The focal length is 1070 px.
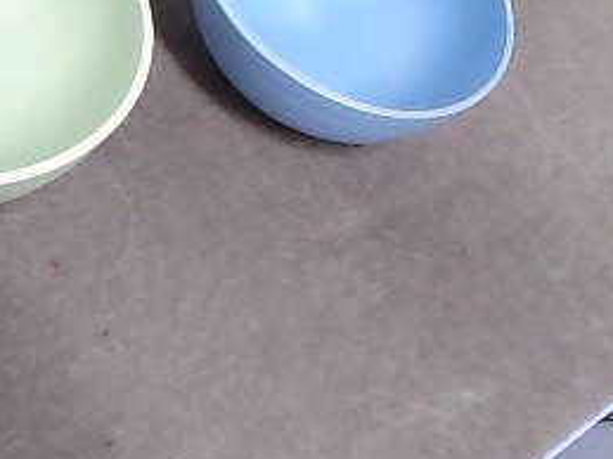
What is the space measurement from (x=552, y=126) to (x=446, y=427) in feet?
0.55

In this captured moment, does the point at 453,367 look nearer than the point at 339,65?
Yes

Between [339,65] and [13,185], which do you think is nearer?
[13,185]

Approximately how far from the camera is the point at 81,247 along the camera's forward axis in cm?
37.4

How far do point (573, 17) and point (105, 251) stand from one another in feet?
0.95

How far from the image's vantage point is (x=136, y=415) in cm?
35.2

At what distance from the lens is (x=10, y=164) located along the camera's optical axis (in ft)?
1.17

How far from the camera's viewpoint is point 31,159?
0.35 m

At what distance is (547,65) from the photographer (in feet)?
1.70

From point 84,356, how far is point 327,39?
0.18m

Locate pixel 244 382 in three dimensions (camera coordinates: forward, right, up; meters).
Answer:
(0.372, -0.021, -0.052)

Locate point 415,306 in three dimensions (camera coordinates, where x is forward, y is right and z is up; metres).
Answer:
(0.417, 0.042, -0.030)

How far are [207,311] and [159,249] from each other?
28 millimetres

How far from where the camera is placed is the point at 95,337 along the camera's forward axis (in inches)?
14.14

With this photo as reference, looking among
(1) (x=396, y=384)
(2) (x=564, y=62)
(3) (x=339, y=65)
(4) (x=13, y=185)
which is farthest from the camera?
(2) (x=564, y=62)

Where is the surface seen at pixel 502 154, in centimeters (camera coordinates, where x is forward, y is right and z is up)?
(47.6, 8.7, 3.3)

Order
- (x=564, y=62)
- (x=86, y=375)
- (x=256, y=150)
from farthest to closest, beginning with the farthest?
(x=564, y=62)
(x=256, y=150)
(x=86, y=375)

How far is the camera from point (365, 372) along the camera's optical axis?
393mm

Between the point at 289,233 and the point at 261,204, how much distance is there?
15mm

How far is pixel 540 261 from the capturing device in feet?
1.49

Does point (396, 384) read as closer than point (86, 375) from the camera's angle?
No

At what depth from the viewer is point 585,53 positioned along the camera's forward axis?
53.2 cm

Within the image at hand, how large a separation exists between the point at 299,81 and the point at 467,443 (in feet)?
0.47
